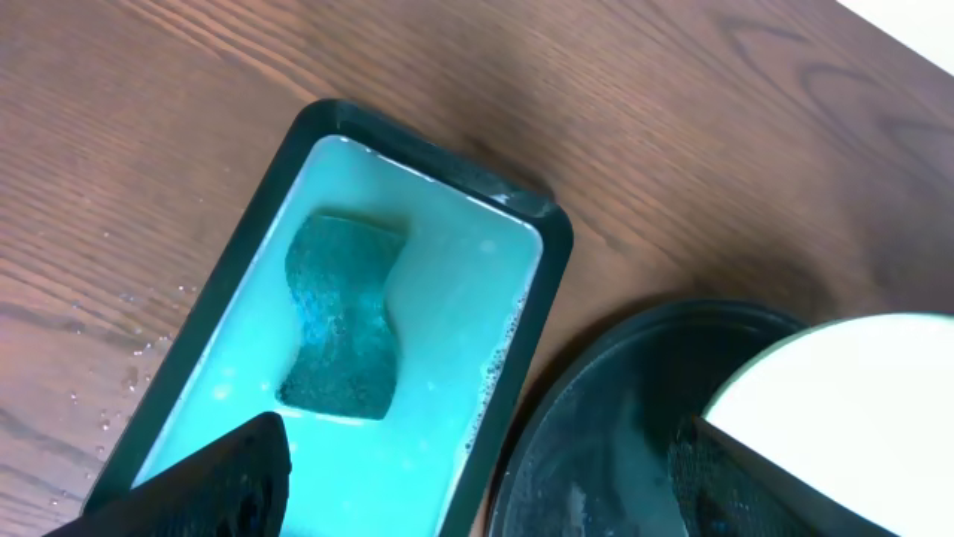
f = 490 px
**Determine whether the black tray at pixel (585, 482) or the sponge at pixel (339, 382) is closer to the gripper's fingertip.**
the sponge

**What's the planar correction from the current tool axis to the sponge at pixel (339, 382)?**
left: 81 mm, down: 109 mm

